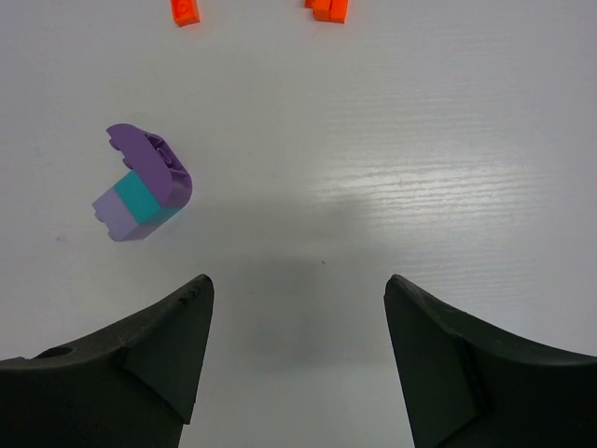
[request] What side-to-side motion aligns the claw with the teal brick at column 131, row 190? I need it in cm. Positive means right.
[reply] -10.8
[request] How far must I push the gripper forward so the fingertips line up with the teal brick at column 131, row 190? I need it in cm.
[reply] 9.4
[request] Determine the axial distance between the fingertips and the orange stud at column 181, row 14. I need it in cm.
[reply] 19.6
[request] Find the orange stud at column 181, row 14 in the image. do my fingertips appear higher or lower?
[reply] lower
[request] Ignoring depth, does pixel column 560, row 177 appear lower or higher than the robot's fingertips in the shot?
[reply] higher
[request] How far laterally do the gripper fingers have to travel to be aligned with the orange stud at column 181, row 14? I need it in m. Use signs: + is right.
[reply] -0.081
